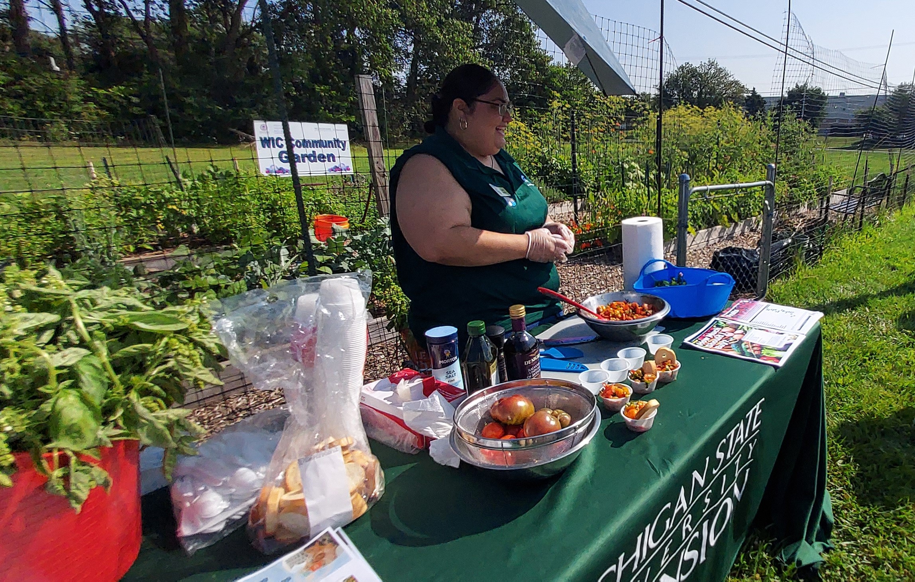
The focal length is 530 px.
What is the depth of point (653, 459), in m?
1.015
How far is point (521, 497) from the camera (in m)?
0.945
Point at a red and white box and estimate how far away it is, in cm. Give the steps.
Pixel: (393, 410)
Opposite edges: (365, 431), (442, 382)
Span in the image = sqrt((442 - 365)^2 + (431 - 382)^2) = 91 px
Actual span ≈ 19.3 cm
Depth = focal length * actual span / span in the image = 530 * 19.3 / 91 = 112.4 cm
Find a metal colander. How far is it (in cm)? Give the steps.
Pixel: (540, 400)
Opposite edges: (456, 422), (595, 402)
Span in the image = sqrt((595 - 456)^2 + (422 - 402)^2) = 140 px
Actual span ≈ 27.9 cm
Depth = focal length * actual span / span in the image = 530 * 27.9 / 140 = 105.6 cm
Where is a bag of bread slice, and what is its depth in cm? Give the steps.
Pixel: (316, 398)
Opposite edges: (299, 280), (316, 533)
Span in the image = sqrt((316 - 299)^2 + (533 - 280)^2) = 254 px
Actual span ≈ 45.1 cm
Depth = focal length * actual span / span in the image = 530 * 45.1 / 254 = 94.1 cm
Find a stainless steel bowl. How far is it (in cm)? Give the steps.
Pixel: (525, 469)
Opposite edges: (465, 462), (598, 431)
Span in the image = sqrt((598 - 465)^2 + (462 - 431)^2) = 137 px
Actual span ≈ 23.7 cm
Depth = focal length * actual span / span in the image = 530 * 23.7 / 137 = 91.7 cm
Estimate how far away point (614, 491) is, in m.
0.943
